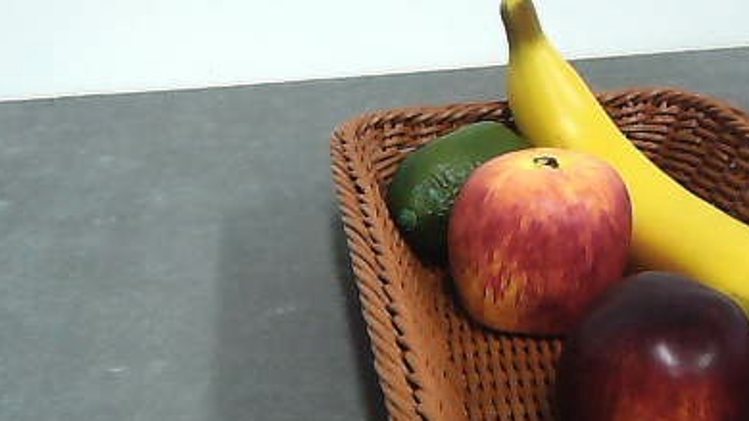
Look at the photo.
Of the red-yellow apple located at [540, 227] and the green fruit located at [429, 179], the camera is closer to the red-yellow apple.
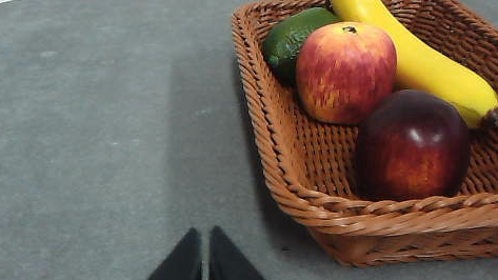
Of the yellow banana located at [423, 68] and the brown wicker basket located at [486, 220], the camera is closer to the brown wicker basket.
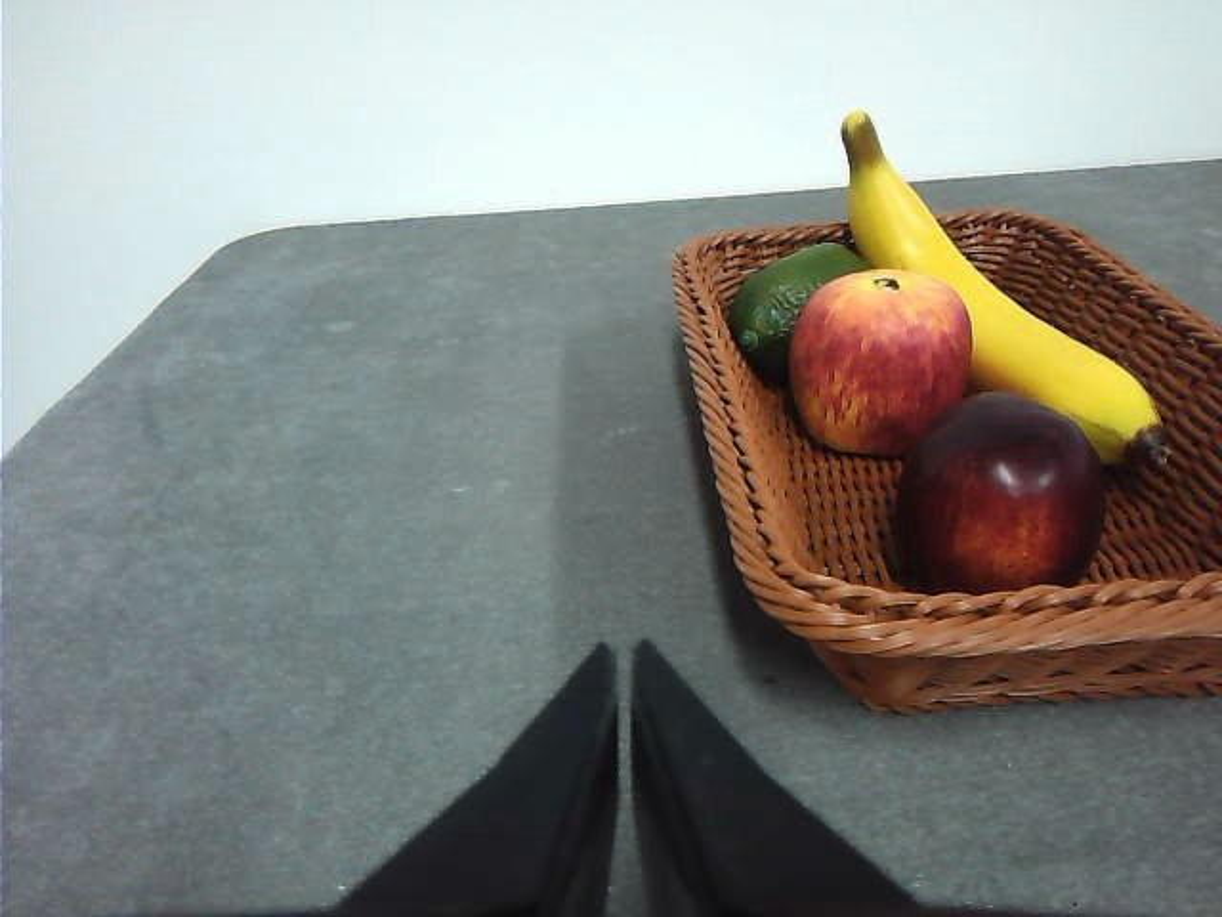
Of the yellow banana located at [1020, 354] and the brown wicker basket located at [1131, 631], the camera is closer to the brown wicker basket.
